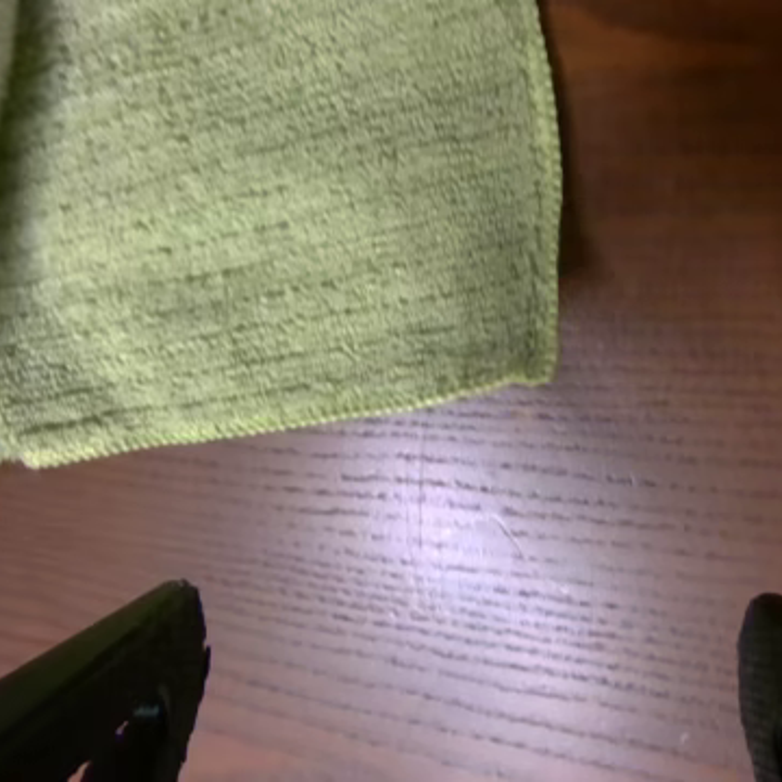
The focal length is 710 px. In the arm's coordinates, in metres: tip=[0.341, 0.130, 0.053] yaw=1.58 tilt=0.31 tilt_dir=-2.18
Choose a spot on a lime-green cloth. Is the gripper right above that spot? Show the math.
Lime-green cloth: pixel (266, 268)
Going straight down, the gripper lands at: (543, 476)
Offset right in the image ≈ -0.063 m
Offset up in the image ≈ 0.044 m
Image right, in the arm's axes = (cos(yaw), sin(yaw)) = (cos(1.58), sin(1.58)) = (-0.009, 1.000)
Image up, in the arm's axes = (-sin(yaw), cos(yaw)) = (-1.000, -0.009)
Move = offset right · image right + offset up · image up = -0.063 · (-0.009, 1.000) + 0.044 · (-1.000, -0.009) = (-0.043, -0.063) m
Goal = tip + move = (0.341, 0.130) + (-0.043, -0.063) = (0.298, 0.067) m
Length of the move = √((-0.043)² + (-0.063)²) = 0.076 m
Lined up (within 0.02 m)? 0.076 ≥ 0.02, so no
